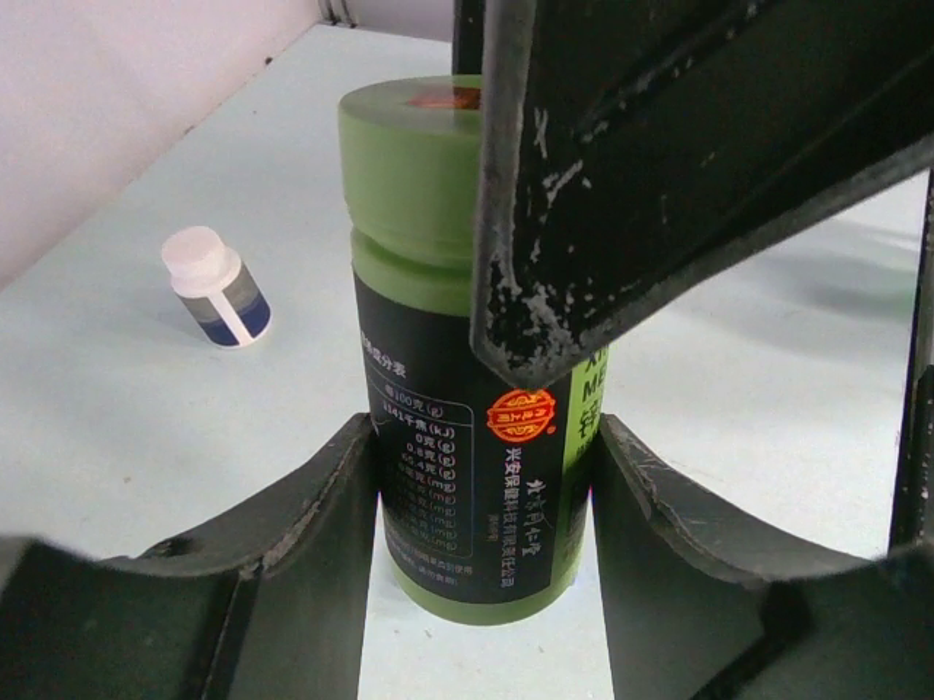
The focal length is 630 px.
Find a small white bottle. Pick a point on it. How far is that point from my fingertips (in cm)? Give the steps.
Where the fingertips would meet: pixel (494, 431), depth ≈ 14.9 cm
Small white bottle: pixel (210, 277), depth ≈ 42.8 cm
Forward = object depth − fingertip depth = 42.8 − 14.9 = 27.9 cm
Right of the fingertips ≈ -19.7 cm
Down from the fingertips ≈ -6.9 cm
Distance = √(forward² + right² + down²) = √(27.9² + (-19.7)² + (-6.9)²) = 34.8 cm
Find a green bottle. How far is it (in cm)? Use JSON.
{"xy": [480, 441], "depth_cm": 11.4}
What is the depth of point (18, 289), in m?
0.550
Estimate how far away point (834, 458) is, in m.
0.386
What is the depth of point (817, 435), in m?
0.397
